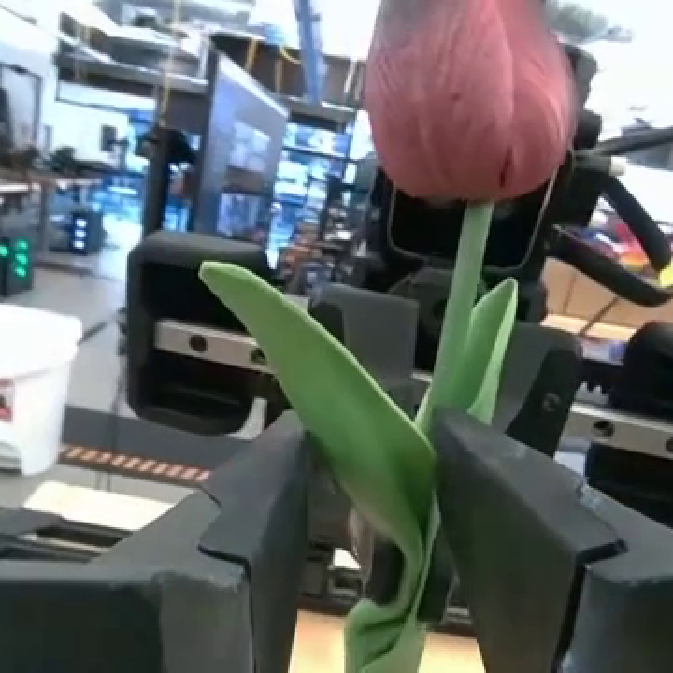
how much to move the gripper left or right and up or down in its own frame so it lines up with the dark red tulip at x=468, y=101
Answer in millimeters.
Right: 14 mm and up: 59 mm.
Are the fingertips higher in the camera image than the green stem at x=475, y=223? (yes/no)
No.
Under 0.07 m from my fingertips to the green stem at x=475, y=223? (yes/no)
Yes.
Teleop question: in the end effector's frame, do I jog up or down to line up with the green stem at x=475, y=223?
Up.
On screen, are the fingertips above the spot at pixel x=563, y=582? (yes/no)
Yes.
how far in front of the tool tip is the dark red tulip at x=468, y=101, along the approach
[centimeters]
0.6 cm.
